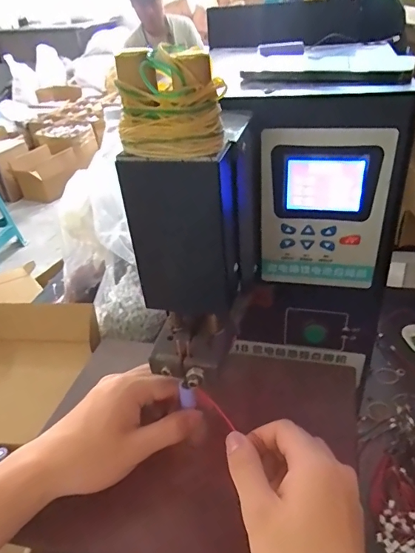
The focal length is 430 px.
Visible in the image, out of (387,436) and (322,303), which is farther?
(387,436)

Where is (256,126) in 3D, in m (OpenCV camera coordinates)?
(0.040, -0.121, 0.348)

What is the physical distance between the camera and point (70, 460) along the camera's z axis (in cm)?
30.4

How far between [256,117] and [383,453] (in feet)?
1.273

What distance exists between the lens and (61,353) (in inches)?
20.71

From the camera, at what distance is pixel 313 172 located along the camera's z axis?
1.208 feet

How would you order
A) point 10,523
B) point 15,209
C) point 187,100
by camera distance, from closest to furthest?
point 187,100
point 10,523
point 15,209

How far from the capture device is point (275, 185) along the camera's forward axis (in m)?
0.377

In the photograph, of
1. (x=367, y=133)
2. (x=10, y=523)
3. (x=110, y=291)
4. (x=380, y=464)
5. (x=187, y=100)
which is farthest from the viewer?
(x=110, y=291)

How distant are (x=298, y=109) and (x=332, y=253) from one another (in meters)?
0.135

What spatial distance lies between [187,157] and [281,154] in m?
0.130

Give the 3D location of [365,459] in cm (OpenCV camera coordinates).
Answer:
(18.0, 20.9, 47.1)

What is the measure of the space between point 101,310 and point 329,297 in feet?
0.914

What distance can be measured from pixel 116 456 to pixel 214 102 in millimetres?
255

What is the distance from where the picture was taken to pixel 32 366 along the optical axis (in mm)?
523

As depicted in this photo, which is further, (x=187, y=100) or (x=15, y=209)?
(x=15, y=209)

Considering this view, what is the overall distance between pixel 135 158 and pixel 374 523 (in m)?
0.405

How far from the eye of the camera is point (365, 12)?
122.8 cm

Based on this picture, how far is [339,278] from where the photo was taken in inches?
16.27

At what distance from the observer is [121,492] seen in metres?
0.330

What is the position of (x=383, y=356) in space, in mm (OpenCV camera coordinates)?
(252, 115, 597)

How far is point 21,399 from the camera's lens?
508mm

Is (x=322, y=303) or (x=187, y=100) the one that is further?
(x=322, y=303)
